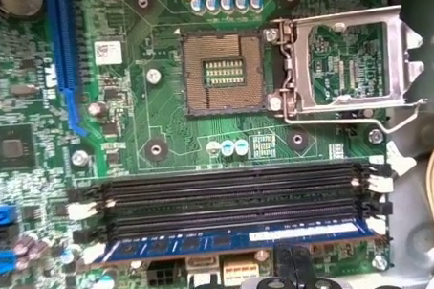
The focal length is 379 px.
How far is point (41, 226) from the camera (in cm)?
19.8
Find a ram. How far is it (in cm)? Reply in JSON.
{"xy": [198, 242], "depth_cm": 18.9}
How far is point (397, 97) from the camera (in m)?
0.183
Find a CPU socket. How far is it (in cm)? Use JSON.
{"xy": [221, 71], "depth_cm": 19.7}
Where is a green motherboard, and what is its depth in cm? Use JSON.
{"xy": [164, 121], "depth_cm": 19.8}
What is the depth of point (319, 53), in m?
0.201
